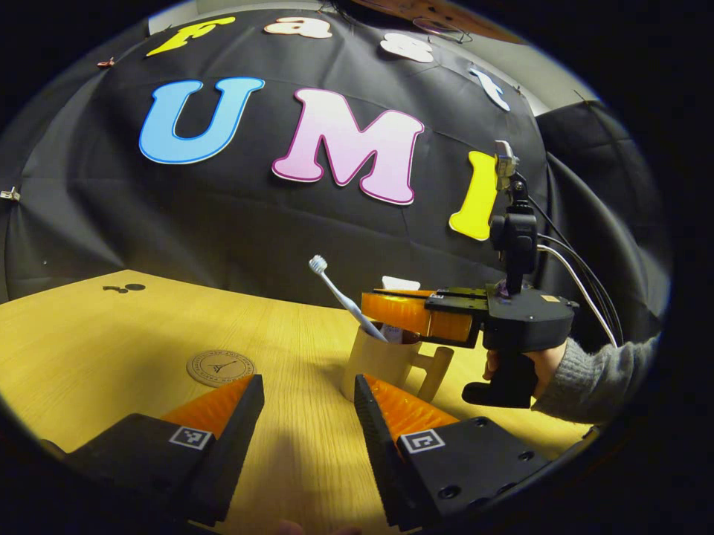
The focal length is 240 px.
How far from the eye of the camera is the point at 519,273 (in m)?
0.182

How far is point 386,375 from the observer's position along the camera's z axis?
0.243 metres

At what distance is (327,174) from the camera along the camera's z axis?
0.519m

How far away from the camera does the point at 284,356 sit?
1.081ft

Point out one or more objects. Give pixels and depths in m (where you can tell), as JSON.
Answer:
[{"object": "grey sleeve", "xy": [590, 371]}, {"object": "wooden table", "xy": [84, 342]}, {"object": "round coaster", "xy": [221, 367], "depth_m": 0.247}, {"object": "toothpaste tube", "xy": [398, 284]}, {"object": "white toothbrush", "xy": [344, 297]}, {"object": "beige cup", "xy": [380, 364], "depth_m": 0.242}]

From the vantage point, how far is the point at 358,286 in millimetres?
635

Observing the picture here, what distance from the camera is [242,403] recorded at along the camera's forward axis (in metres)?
0.092

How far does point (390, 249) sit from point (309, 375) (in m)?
0.422

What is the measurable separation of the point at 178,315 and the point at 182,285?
0.689ft

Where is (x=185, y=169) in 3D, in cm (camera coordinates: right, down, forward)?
(-38.8, -27.1, 40.7)

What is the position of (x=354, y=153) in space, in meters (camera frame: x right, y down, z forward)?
(0.005, -0.313, 0.518)

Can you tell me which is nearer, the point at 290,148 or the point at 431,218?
the point at 290,148

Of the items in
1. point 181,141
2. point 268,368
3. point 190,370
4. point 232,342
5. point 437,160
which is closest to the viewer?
point 190,370

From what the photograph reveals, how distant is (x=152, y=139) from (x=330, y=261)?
601 mm

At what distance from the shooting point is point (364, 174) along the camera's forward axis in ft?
1.777

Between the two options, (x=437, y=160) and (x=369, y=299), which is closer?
(x=369, y=299)

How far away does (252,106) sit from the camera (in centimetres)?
40.9

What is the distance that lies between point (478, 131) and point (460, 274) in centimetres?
54.6
